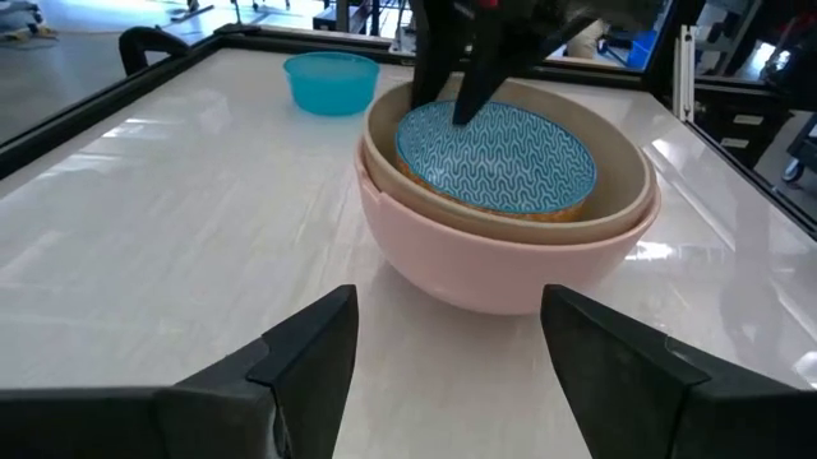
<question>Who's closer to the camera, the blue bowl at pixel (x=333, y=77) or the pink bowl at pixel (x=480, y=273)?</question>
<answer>the pink bowl</answer>
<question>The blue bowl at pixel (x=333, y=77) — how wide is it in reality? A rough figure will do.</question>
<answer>10 cm</answer>
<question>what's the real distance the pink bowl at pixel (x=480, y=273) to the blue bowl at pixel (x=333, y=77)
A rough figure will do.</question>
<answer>39 cm</answer>
